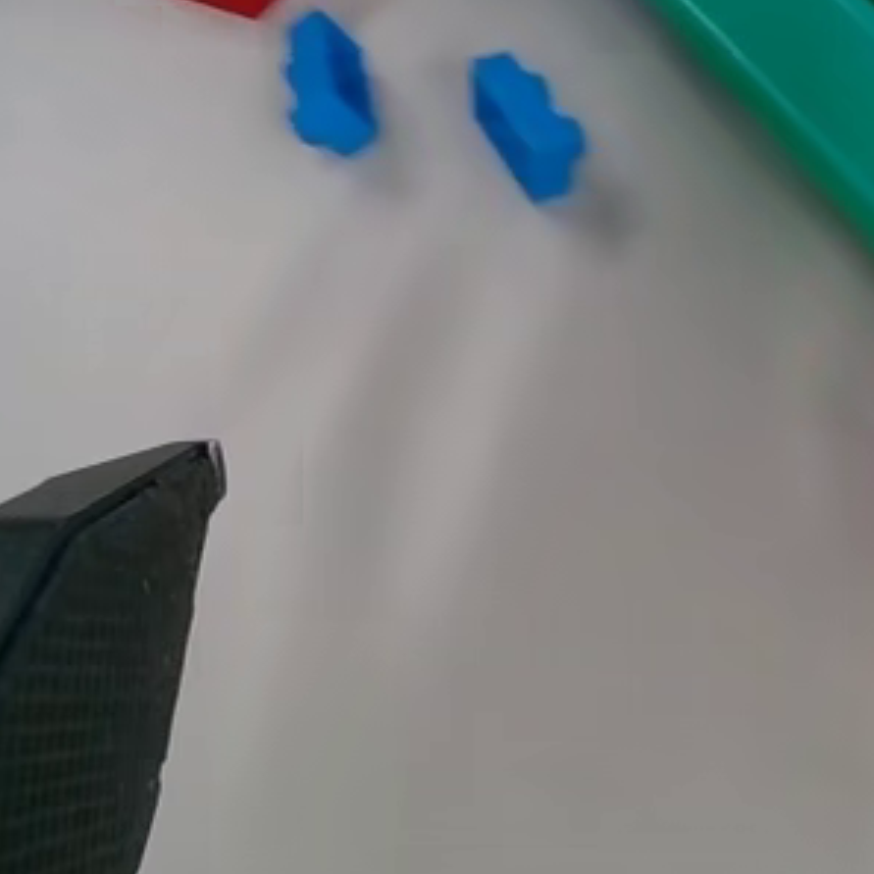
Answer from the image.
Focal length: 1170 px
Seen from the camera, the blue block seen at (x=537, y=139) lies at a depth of 23 centimeters.
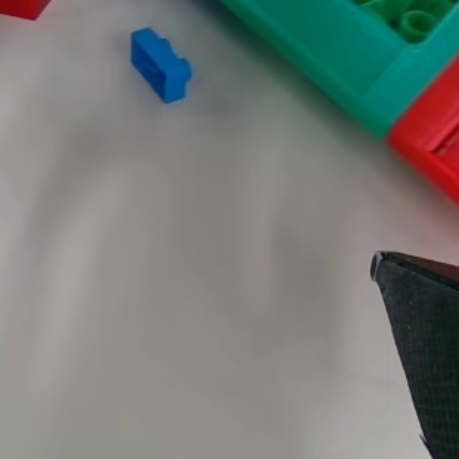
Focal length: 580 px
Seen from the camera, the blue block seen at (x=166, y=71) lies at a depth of 22 centimeters.
